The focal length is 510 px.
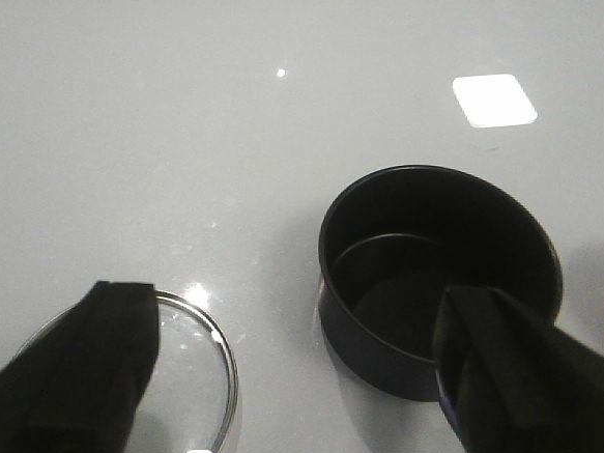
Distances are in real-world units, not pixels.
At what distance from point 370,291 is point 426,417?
105mm

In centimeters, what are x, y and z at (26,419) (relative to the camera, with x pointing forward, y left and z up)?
(6.9, 3.7, -2.5)

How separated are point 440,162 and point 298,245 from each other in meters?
0.18

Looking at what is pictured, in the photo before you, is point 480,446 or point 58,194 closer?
point 480,446

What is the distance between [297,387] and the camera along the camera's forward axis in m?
0.39

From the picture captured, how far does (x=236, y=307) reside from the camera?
1.402 ft

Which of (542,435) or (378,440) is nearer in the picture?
(542,435)

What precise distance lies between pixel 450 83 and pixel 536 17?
0.21m

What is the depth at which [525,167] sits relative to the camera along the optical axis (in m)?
0.54

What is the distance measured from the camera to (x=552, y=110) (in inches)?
23.38

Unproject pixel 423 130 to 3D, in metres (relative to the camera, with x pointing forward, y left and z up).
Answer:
(0.564, -0.135, 0.108)

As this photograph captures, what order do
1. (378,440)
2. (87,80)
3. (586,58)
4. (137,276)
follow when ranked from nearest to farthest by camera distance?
1. (378,440)
2. (137,276)
3. (87,80)
4. (586,58)

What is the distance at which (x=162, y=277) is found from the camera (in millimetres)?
441

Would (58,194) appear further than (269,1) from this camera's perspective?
No

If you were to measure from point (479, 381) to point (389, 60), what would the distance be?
1.977 ft

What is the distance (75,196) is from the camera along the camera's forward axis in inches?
19.19

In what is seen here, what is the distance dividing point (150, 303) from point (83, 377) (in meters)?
0.03

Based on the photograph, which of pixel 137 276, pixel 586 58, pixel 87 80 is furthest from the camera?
pixel 586 58

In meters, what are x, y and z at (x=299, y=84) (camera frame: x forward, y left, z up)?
(0.602, 0.002, 0.170)

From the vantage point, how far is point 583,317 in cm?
43.6

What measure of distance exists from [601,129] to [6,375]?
0.64 meters

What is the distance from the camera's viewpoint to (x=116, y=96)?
57.4 cm

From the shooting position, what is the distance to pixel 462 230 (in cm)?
43.7
